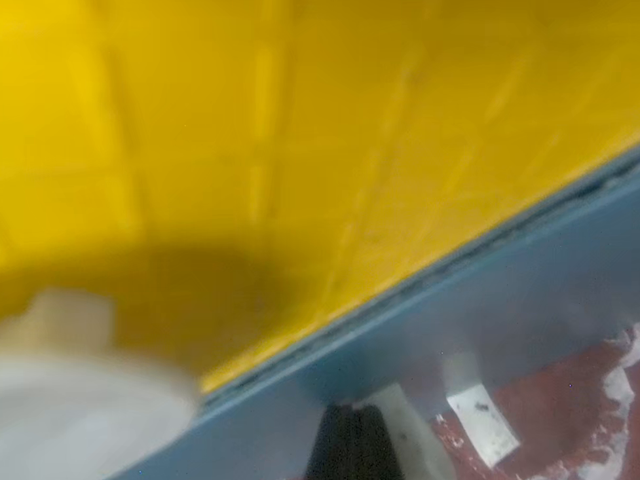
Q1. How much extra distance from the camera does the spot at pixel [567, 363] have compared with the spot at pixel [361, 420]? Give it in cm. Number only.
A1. 9.0

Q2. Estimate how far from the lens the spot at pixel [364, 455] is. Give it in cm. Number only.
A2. 8.3

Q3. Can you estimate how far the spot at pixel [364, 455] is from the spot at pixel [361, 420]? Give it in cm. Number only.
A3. 1.0

